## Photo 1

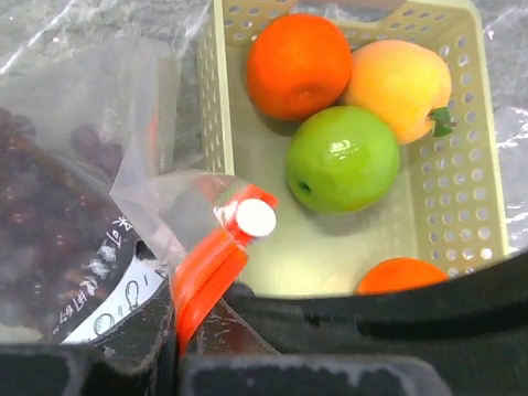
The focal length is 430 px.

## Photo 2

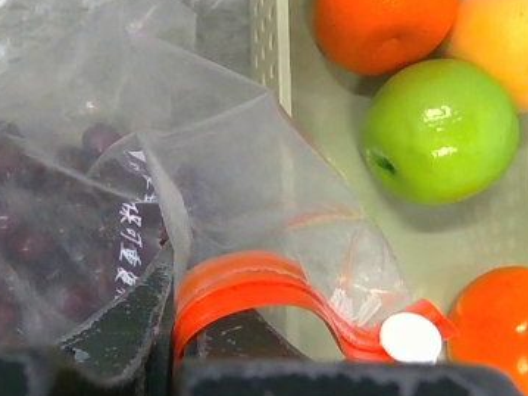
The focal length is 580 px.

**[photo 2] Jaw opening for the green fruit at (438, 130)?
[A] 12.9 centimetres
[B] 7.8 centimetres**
[B]

